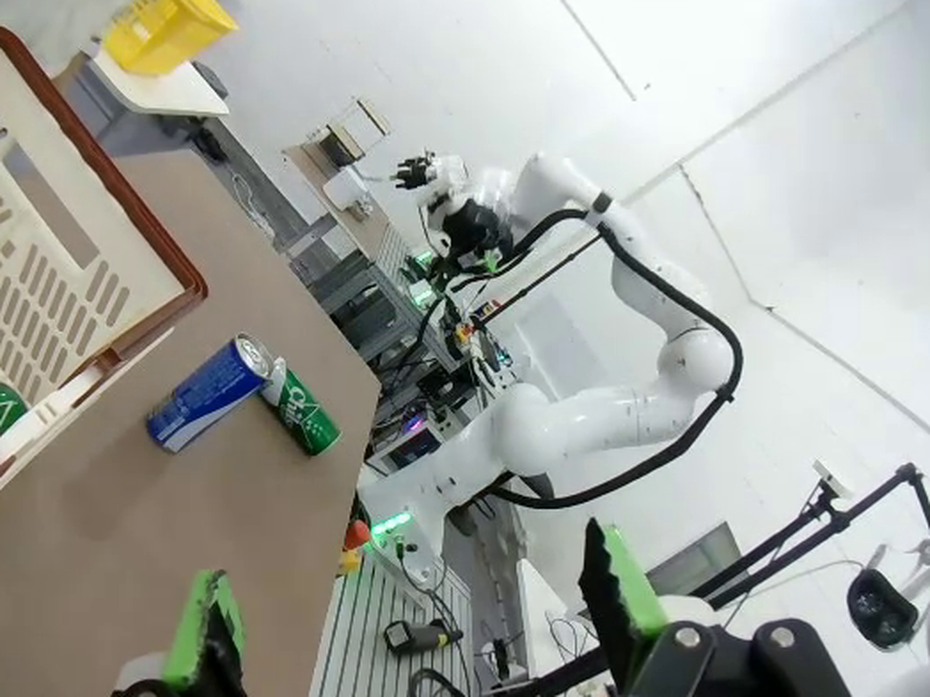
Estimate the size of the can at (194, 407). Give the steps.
True size ~ 14.0 cm
Edges: (156, 442), (264, 347)
Apparent size = sqrt((264 - 156)**2 + (442 - 347)**2) = 144 px
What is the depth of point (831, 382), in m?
3.186
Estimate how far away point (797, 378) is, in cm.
342.7
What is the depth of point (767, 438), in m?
3.350
